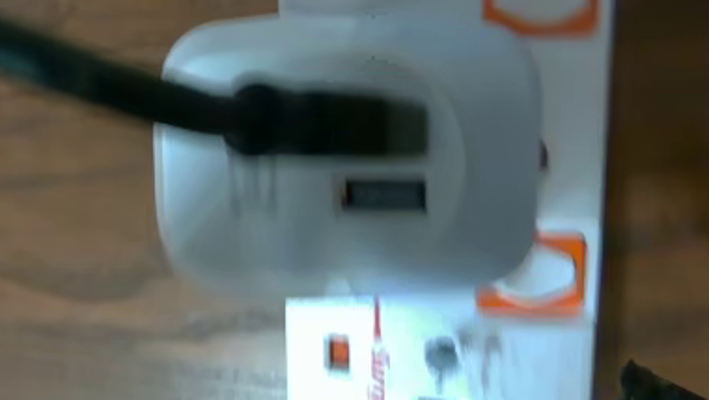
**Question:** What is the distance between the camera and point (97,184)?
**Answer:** 17.8cm

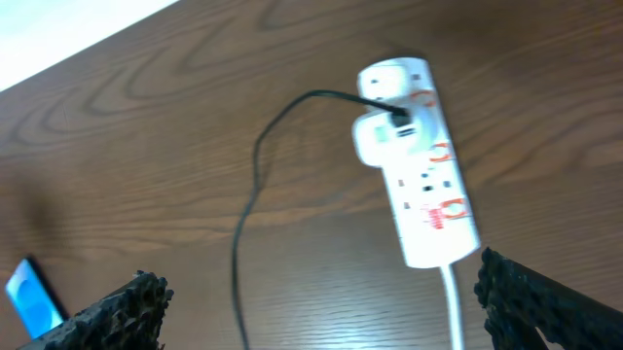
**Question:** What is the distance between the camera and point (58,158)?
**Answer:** 52.6cm

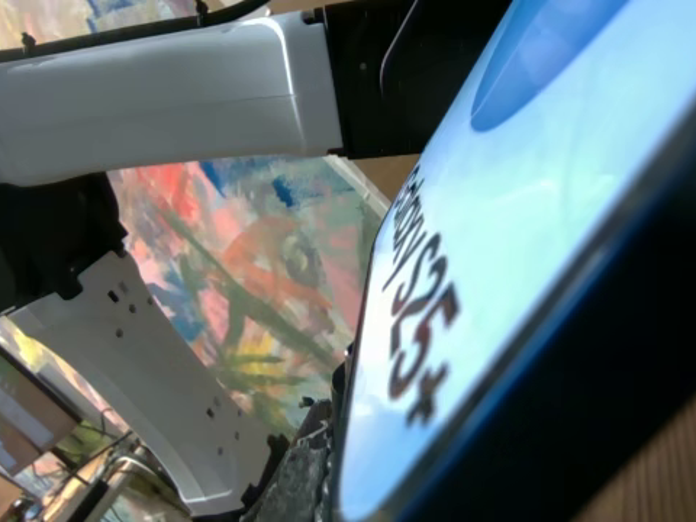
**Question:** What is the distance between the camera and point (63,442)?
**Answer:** 184.2cm

